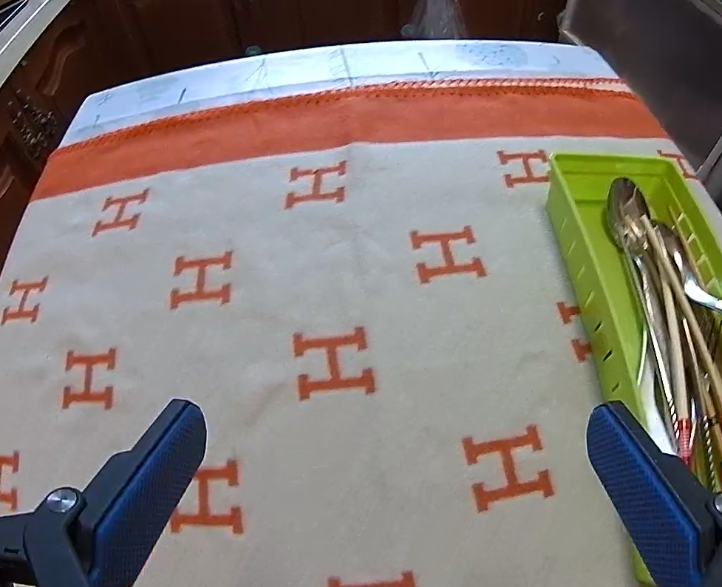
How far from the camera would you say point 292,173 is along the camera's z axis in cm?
35.5

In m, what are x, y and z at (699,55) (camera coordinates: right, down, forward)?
(0.562, -0.399, 0.526)

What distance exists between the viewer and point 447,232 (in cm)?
31.7

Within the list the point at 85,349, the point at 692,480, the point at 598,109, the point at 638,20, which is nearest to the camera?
the point at 692,480

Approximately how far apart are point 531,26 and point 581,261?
3.257ft

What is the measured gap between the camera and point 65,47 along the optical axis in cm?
60.5

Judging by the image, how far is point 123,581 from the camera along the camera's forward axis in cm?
6.6

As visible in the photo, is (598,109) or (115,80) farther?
(115,80)

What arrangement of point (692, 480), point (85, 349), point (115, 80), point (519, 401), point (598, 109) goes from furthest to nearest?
point (115, 80) → point (598, 109) → point (85, 349) → point (519, 401) → point (692, 480)

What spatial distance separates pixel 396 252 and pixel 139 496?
0.825 feet

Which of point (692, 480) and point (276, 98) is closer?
point (692, 480)

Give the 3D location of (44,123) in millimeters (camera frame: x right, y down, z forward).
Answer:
(-503, -258, 551)

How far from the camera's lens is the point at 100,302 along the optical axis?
0.987 feet

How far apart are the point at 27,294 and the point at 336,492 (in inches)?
11.71

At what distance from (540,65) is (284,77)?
288mm

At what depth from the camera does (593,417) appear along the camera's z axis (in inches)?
4.04

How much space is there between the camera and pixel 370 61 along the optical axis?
449 millimetres

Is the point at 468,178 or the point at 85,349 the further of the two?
the point at 468,178

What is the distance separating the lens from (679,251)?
27.6cm

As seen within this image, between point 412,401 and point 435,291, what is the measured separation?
75mm

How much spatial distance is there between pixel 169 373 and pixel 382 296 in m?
0.15

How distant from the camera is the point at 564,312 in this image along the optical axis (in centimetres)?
27.9

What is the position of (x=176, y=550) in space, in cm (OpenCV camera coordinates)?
(-10.7, 14.5, 21.3)
